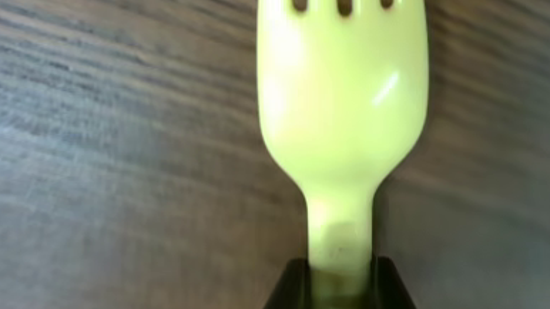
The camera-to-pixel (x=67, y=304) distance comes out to 0.12 meters.
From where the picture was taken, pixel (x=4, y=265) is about 0.11 meters away.
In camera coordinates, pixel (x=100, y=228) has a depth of 0.10 meters.
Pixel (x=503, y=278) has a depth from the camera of 0.10 meters.
